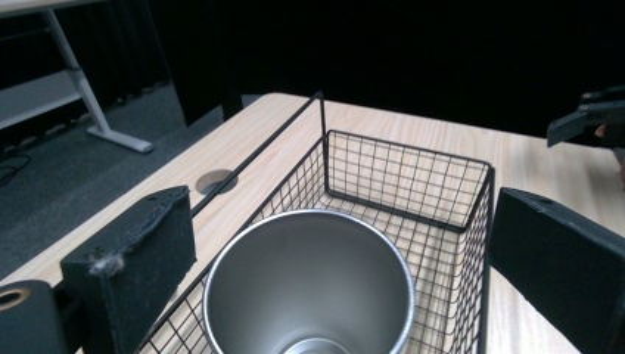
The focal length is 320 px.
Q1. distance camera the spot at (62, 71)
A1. Looking through the camera, the spot at (62, 71) is about 160.6cm away.

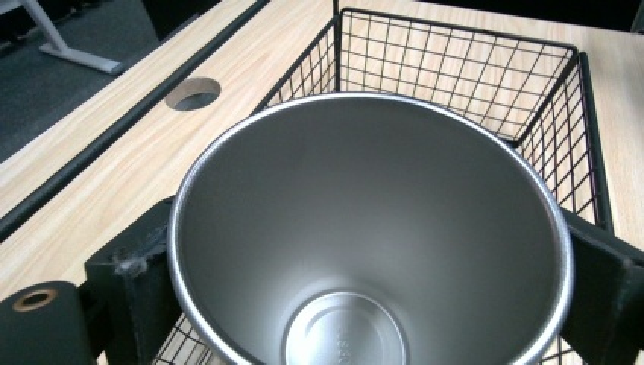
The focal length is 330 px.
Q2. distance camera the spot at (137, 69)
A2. Looking through the camera, the spot at (137, 69) is about 32.7cm away.

